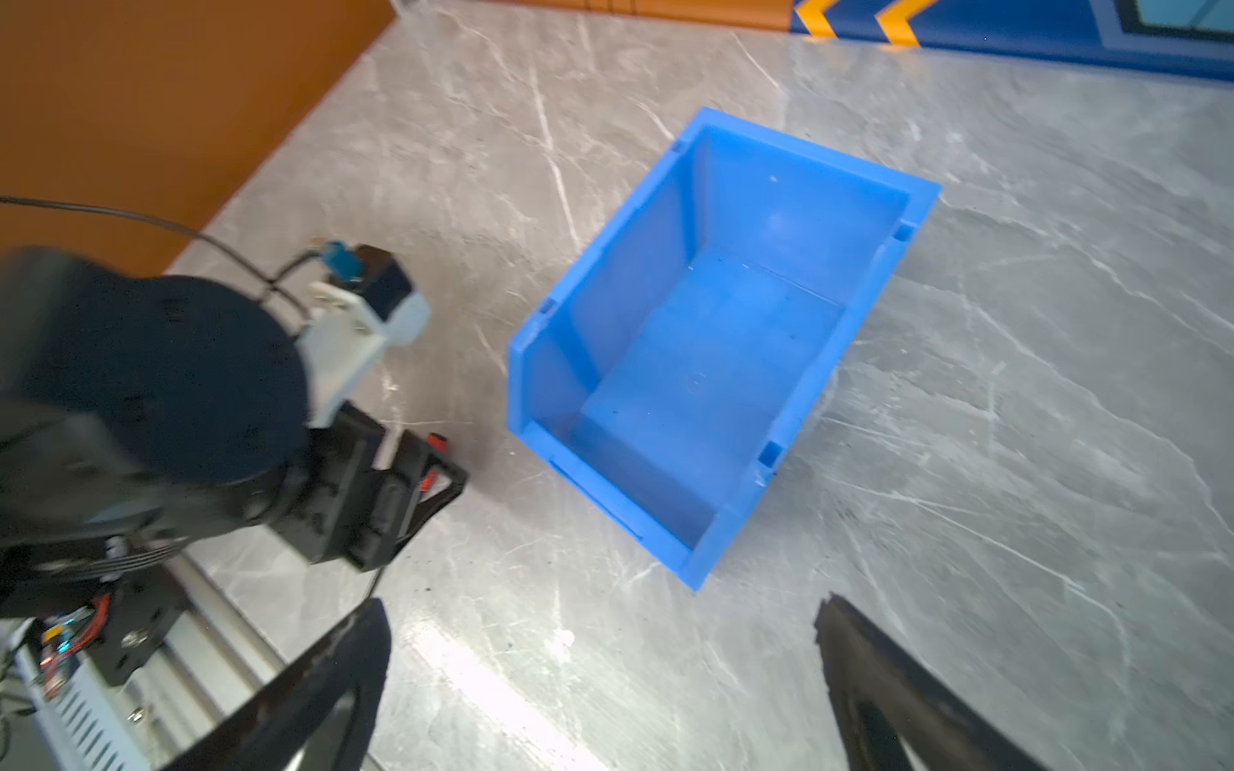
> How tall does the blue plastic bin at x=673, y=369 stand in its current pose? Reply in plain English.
It stands 11.2 centimetres high.
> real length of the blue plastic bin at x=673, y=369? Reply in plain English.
About 24.0 centimetres.
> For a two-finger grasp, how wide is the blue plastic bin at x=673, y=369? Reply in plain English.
Something like 14.9 centimetres.
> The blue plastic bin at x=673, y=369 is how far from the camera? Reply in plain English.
That's 33.8 centimetres.
